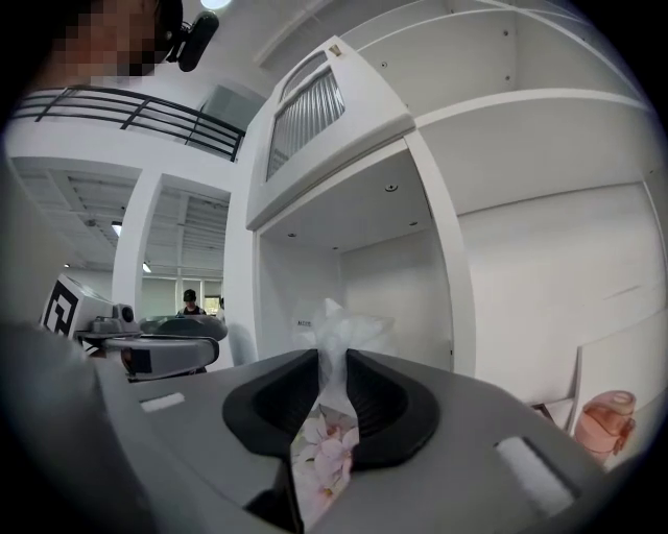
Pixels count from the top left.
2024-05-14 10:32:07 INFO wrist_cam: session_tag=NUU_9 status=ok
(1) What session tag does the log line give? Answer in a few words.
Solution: NUU_9
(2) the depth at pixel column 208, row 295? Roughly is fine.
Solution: approx. 4.26m
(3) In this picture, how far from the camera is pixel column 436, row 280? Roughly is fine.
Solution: approx. 0.29m
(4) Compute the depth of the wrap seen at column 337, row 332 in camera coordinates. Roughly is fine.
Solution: approx. 0.11m
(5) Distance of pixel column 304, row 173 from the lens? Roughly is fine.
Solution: approx. 0.17m
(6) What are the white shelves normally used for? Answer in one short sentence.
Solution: They are normally used for storing or displaying things.
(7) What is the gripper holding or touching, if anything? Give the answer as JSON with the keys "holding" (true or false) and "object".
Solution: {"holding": true, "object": "a translucent white plastic-like item with a pink floral print"}
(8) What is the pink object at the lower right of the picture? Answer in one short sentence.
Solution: It looks like a pink bottle with a lid.
